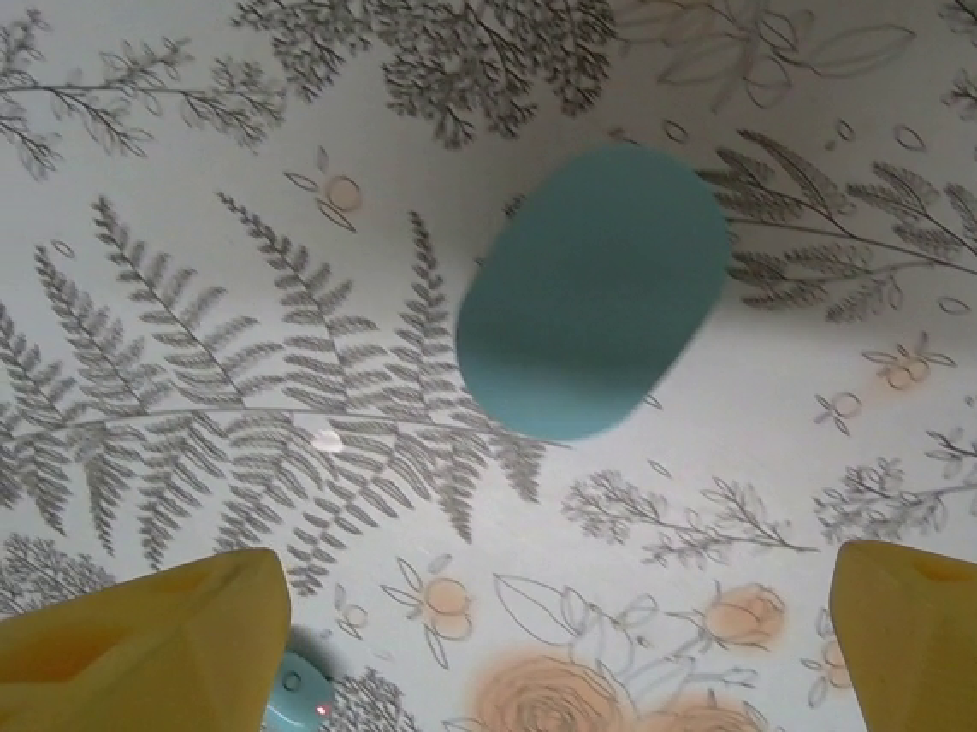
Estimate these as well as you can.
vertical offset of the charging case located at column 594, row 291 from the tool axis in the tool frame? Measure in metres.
Move the gripper 0.024 m up.
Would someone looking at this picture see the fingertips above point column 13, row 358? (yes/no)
No.
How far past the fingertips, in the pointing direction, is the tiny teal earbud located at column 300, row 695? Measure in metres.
Looks like 0.039 m.
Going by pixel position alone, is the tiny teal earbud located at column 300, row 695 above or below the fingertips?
In the photo, the tiny teal earbud located at column 300, row 695 is below the fingertips.
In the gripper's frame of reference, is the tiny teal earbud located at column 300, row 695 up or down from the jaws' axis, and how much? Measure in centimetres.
You'd move 8.0 cm down.
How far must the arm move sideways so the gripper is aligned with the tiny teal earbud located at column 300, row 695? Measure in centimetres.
6.3 cm left, roughly.
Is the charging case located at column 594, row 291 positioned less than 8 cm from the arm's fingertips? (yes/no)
yes
